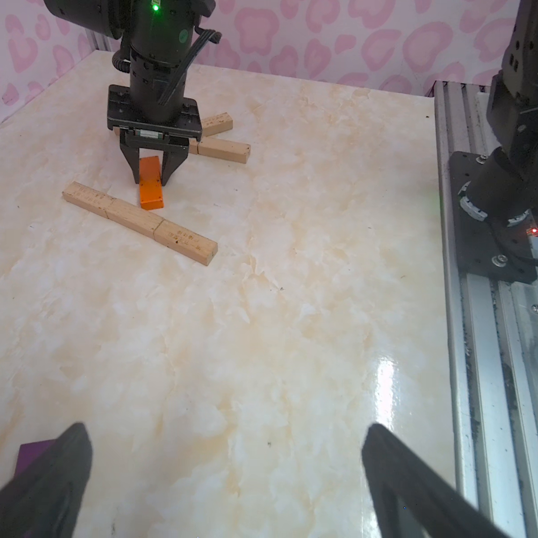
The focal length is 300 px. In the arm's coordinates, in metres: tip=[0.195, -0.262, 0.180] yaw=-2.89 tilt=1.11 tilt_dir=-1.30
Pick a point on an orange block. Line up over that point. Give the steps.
Orange block: pixel (150, 163)
Spot straight below the gripper: (234, 479)
Error right in the image ≈ -0.114 m
Error up in the image ≈ 0.353 m
Image right, in the arm's axes = (cos(yaw), sin(yaw)) = (cos(-2.89), sin(-2.89)) = (-0.969, -0.249)
Image up, in the arm's axes = (-sin(yaw), cos(yaw)) = (0.249, -0.969)
Move = error right × image right + error up × image up = -0.114 × (-0.969, -0.249) + 0.353 × (0.249, -0.969) = (0.198, -0.314) m
Goal = tip + move = (0.195, -0.262) + (0.198, -0.314) = (0.393, -0.576) m
Distance to move = √(0.198² + (-0.314)²) = 0.371 m
Lined up before moving (within 0.02 m)? 0.371 ≥ 0.02, so no
